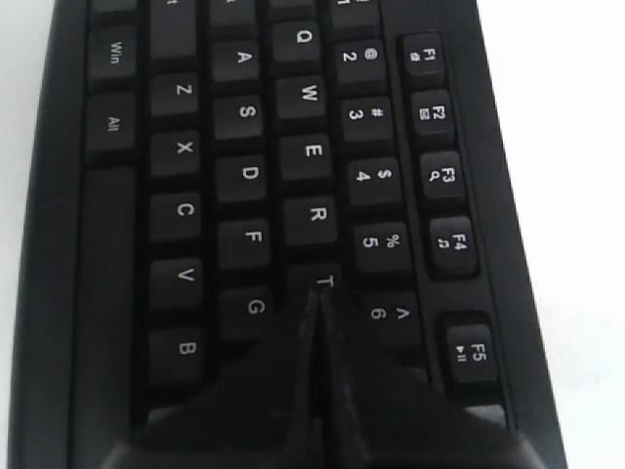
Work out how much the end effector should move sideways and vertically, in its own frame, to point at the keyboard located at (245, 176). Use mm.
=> 20 left, then 36 up
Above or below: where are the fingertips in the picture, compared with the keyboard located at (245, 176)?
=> below
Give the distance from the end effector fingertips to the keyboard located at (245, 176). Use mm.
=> 53
